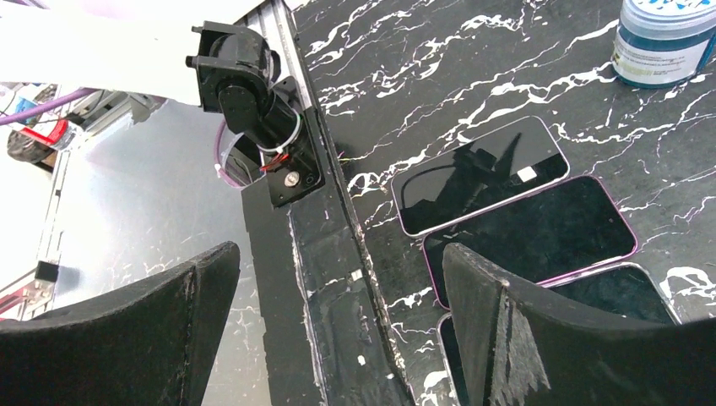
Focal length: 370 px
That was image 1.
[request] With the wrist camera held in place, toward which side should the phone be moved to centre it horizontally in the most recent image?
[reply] left
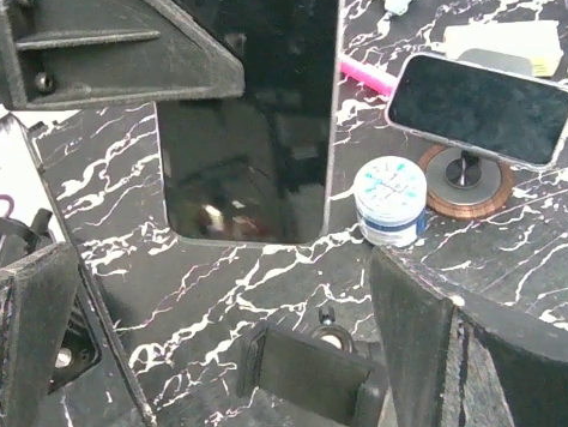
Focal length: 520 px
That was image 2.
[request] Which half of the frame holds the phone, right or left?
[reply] right
